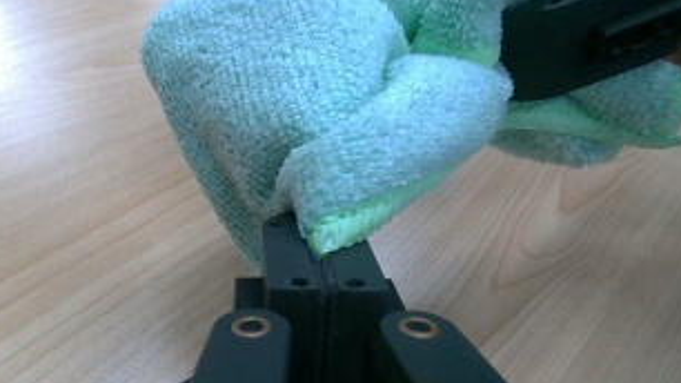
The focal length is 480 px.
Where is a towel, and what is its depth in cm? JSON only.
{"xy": [332, 94], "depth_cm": 9.9}
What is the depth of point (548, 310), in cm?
20.2
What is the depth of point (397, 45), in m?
0.105
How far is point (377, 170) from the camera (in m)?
0.096
